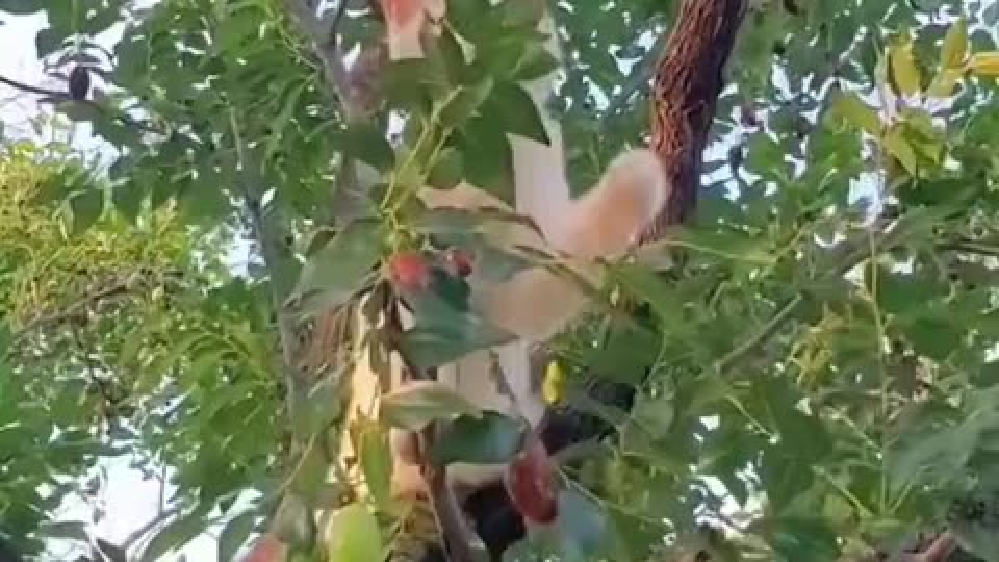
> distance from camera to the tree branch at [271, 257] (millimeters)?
Approximately 2616 millimeters.
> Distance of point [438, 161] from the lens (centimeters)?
Roughly 193.7 centimeters from the viewpoint.
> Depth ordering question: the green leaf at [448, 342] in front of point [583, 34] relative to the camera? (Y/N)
Y
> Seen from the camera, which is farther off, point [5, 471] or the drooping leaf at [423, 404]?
Looks like point [5, 471].
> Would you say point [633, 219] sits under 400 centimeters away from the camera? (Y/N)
Y
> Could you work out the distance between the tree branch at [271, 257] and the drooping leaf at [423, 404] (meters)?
Roughly 0.756 meters in a straight line.
